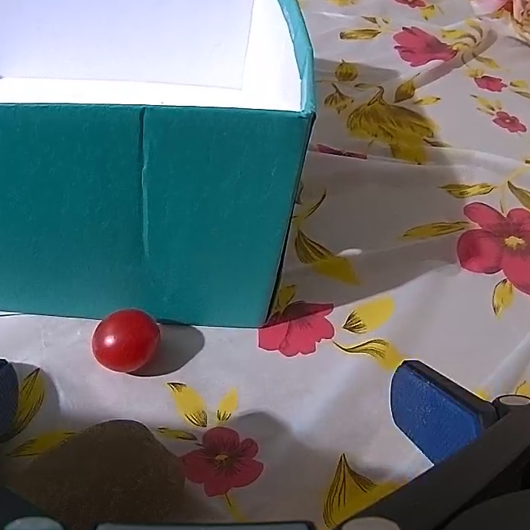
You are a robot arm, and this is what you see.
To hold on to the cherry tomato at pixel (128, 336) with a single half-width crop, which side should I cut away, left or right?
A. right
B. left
A
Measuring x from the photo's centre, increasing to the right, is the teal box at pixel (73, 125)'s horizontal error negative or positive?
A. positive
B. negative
B
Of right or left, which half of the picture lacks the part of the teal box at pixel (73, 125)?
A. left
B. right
B
